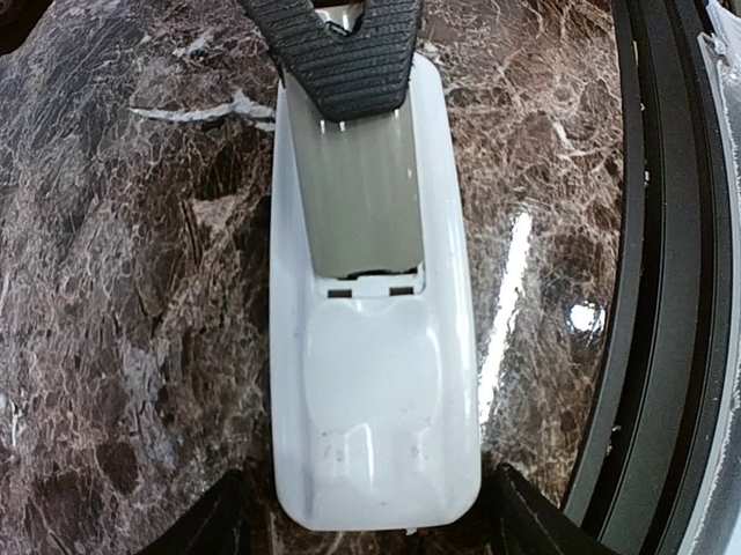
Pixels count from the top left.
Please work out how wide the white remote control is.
I'd put it at 46 millimeters.

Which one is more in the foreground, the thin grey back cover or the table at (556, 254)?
It looks like the thin grey back cover is nearer.

